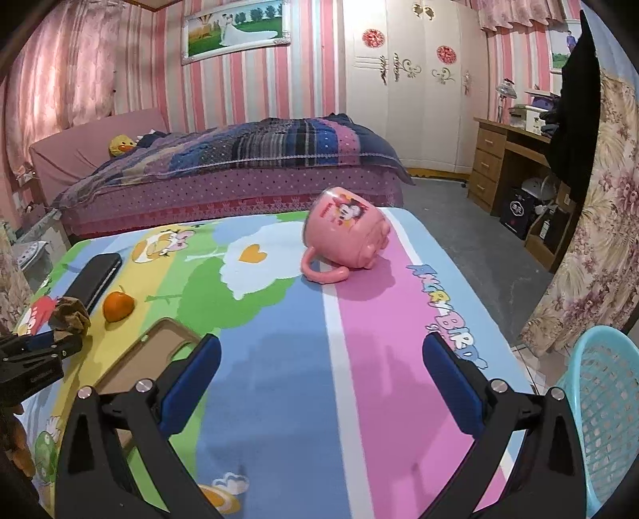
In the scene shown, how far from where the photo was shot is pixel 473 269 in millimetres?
1049

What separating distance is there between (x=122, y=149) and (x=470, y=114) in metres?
3.39

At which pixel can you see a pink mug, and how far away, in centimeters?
(347, 239), 23.2 centimeters

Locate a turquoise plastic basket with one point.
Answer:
[602, 407]

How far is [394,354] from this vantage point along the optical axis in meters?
0.18

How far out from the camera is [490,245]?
1.22m

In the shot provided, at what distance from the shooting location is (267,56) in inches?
78.38

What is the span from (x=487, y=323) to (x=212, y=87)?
3.21m

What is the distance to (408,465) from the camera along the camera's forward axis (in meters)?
0.11

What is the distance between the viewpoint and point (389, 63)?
5.357 ft

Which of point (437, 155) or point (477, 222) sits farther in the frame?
point (437, 155)

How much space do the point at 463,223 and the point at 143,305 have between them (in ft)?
5.64

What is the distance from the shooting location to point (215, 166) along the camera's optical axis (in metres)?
0.90

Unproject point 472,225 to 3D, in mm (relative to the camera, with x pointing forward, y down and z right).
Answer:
(1420, -246, 1025)

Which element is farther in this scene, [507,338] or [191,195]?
[191,195]

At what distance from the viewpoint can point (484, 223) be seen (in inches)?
57.34

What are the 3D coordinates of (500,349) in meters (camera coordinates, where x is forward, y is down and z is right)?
(0.169, 0.079, 0.163)

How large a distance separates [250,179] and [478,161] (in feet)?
5.96

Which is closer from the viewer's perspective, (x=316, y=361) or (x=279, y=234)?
(x=316, y=361)
